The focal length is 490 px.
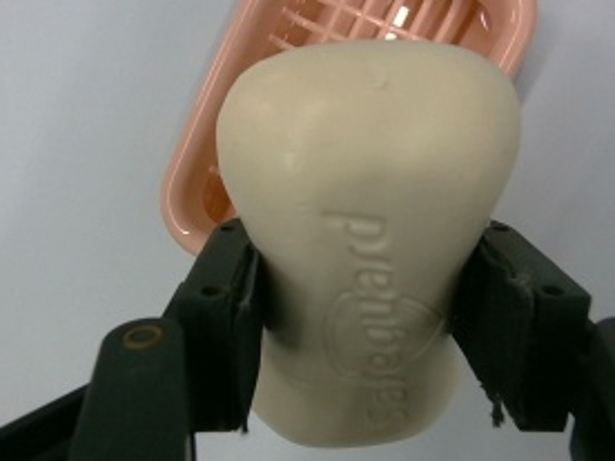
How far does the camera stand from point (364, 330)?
0.09 metres

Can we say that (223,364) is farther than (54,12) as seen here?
No

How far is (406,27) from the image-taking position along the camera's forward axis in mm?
161

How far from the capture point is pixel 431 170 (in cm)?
7.3

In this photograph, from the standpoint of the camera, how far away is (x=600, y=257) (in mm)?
158

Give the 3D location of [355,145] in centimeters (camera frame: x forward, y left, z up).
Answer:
(7.2, -0.7, 1.3)

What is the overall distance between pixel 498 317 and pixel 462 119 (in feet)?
0.11

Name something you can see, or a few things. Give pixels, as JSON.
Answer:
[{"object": "soap dish", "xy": [217, 161]}]

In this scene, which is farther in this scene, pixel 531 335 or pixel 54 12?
pixel 54 12

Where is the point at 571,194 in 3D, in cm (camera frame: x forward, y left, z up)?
(15.9, -8.9, 1.2)

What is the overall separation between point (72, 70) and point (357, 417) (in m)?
0.19

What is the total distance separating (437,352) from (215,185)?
0.351ft

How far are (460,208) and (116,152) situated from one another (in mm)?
169

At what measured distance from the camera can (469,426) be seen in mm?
174

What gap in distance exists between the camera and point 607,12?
0.496 feet

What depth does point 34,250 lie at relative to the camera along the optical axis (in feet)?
0.73

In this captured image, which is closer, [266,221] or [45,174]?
[266,221]

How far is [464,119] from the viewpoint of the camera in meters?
0.07
